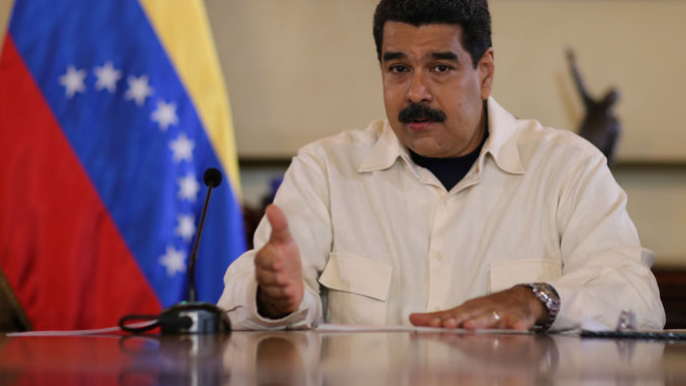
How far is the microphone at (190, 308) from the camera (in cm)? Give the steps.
Edges: (207, 169), (207, 334)
True span across the line of sight ~ 30.0 cm
Span in the image = 334 - 169 = 165 px
Focal length ~ 1870 px
Depth = focal length * true span / span in the image = 1870 * 30.0 / 165 = 340.0 cm
